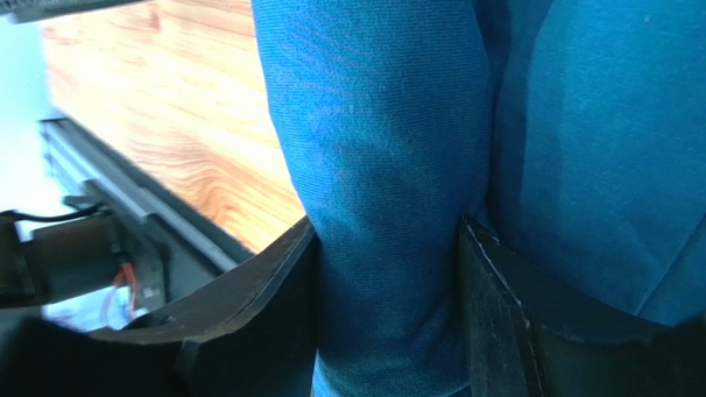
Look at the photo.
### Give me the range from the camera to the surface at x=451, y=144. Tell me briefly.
It's 11.7 cm away.

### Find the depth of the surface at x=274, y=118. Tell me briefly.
That's 12.6 cm.

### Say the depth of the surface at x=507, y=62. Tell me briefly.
Roughly 12.7 cm.

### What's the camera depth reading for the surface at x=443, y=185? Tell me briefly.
About 11.9 cm from the camera.

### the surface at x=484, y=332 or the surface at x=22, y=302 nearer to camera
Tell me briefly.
That's the surface at x=484, y=332.

